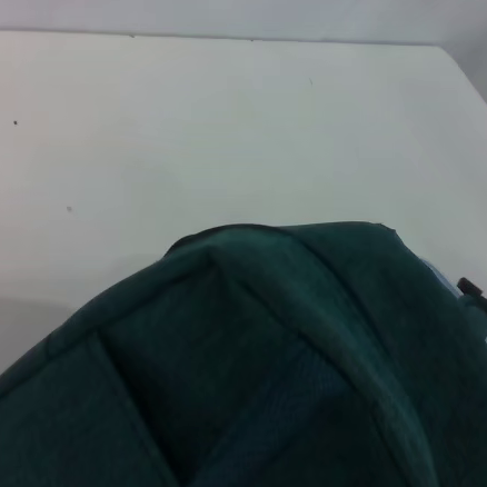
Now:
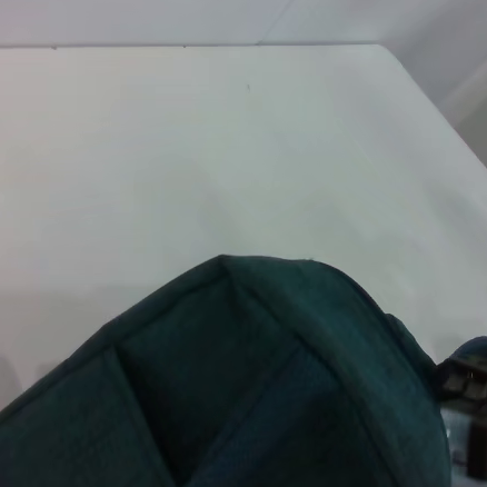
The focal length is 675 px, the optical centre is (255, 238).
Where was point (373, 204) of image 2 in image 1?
[429, 203]
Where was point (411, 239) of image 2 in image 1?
[466, 241]
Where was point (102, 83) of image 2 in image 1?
[175, 73]
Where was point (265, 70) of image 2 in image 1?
[328, 67]
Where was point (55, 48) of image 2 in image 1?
[132, 36]
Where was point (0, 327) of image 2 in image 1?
[79, 297]
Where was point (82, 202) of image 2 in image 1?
[155, 185]
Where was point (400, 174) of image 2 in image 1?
[457, 175]
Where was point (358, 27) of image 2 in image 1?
[421, 28]
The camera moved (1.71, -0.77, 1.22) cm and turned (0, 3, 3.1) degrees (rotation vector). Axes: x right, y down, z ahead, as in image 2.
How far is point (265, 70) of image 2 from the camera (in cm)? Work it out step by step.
Match in image 1: (328, 67)
Lens distortion: small
Without the rotation = (328, 67) rotated by (0, -3, -3.1) degrees = (283, 65)
Disparity in x = 283 − 265 = 18 px
Pixels from centre = 283 − 255 = 28 px
Depth = (focal length × move right − pixels from centre × move ahead) / disparity = (675 × 1.71 − 28 × 1.22) / 18 = (1154.25 − 34.16) / 18 = 1120.09 / 18 = 62.2 cm
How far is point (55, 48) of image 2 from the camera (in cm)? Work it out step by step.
Match in image 1: (132, 36)
Lens distortion: small
Without the rotation = (132, 36) rotated by (0, -3, -3.1) degrees = (84, 42)
Disparity in x = 84 − 55 = 29 px
Pixels from centre = 84 − 255 = -171 px
Depth = (focal length × move right − pixels from centre × move ahead) / disparity = (675 × 1.71 − (-171) × 1.22) / 29 = (1154.25 − (-208.62)) / 29 = 1362.87 / 29 = 47.0 cm
